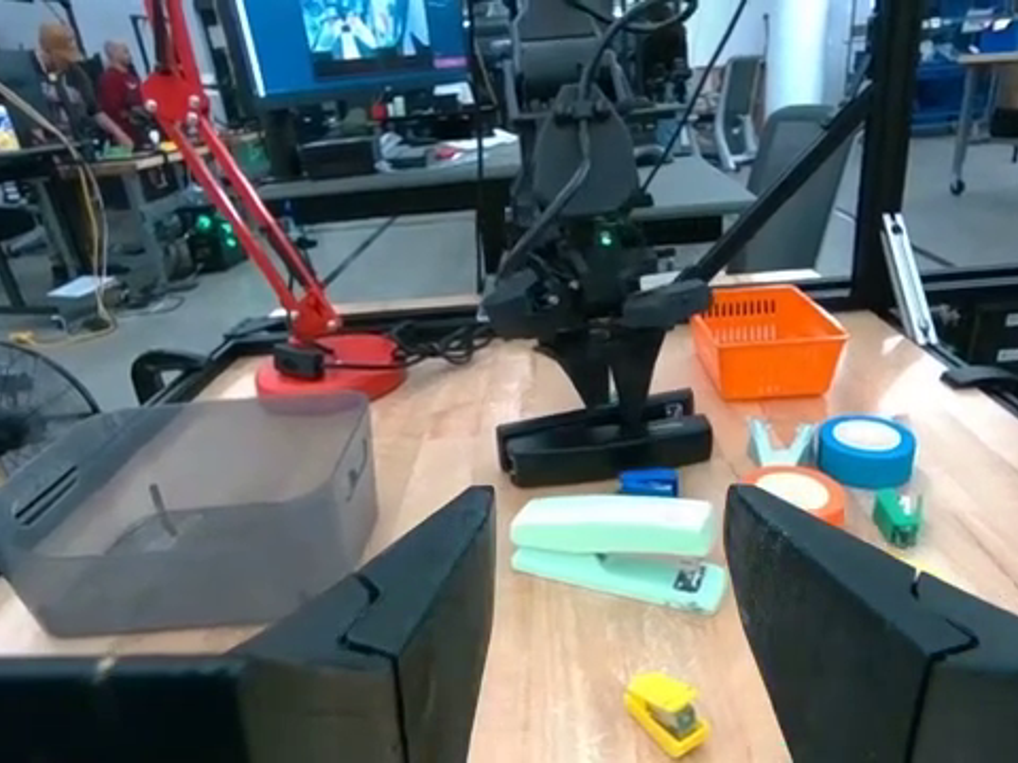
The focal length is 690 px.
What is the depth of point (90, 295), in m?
3.783
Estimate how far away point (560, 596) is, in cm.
38.6
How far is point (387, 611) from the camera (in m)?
0.066
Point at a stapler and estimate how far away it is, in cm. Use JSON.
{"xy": [611, 543], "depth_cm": 36.8}
